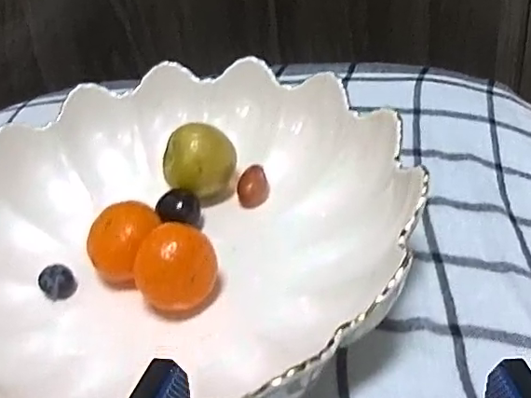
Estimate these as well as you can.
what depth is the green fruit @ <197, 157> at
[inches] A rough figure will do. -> About 13 inches.
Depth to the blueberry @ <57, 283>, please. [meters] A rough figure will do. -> About 0.30 meters.
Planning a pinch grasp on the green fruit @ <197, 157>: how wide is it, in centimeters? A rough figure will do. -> About 5 centimeters.
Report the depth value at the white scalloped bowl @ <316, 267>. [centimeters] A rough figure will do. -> About 32 centimeters.
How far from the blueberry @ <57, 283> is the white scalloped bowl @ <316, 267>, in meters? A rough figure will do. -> About 0.15 meters.
